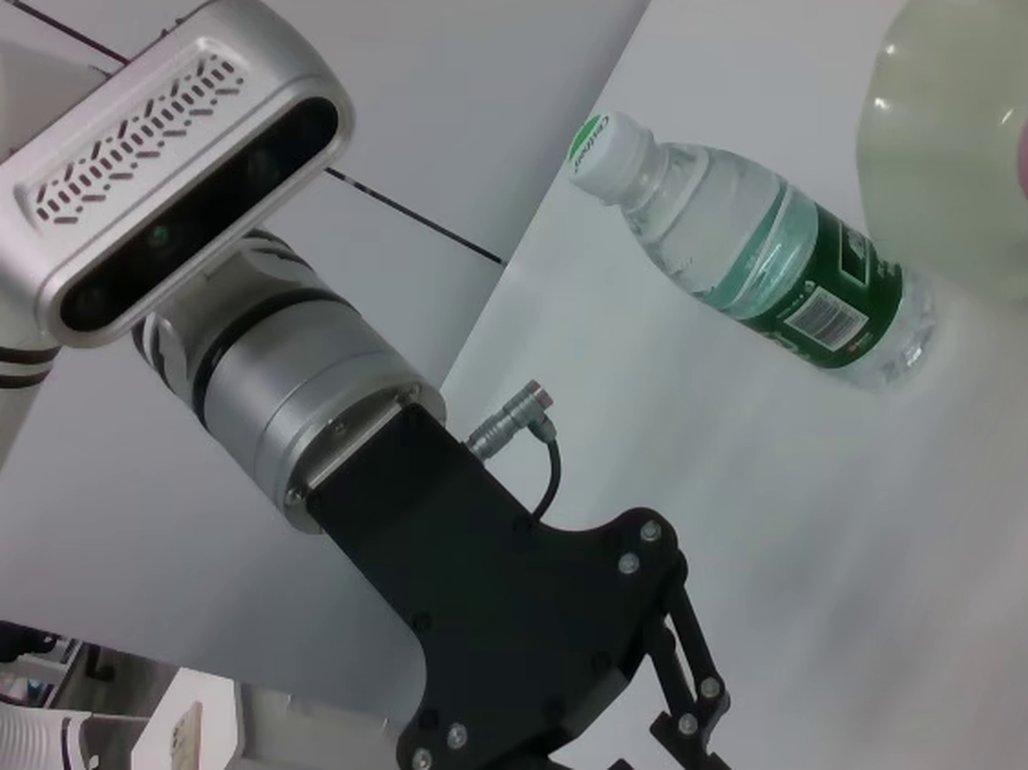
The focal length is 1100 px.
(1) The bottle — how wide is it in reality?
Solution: About 5.7cm.
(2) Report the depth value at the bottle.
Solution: About 43.1cm.
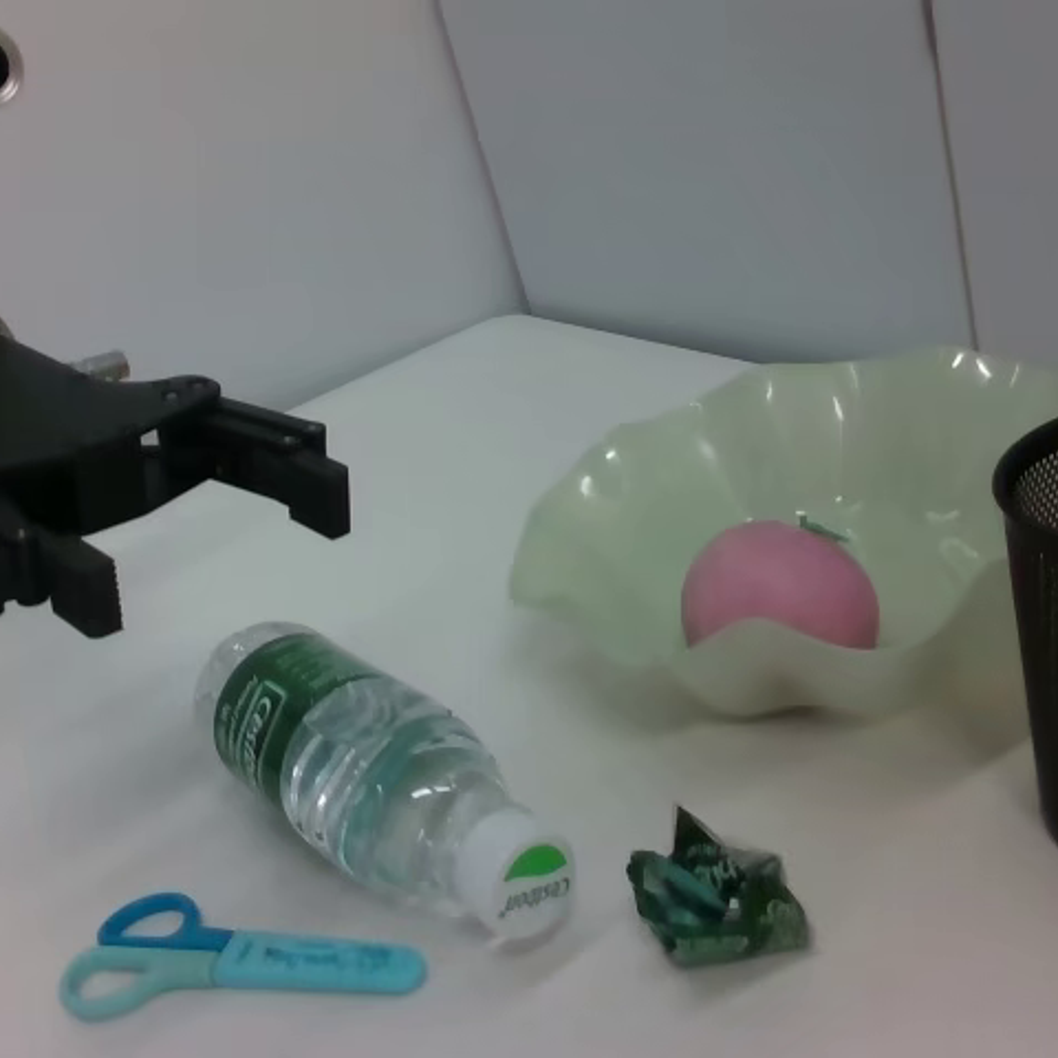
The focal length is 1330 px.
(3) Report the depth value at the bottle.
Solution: About 39.5cm.
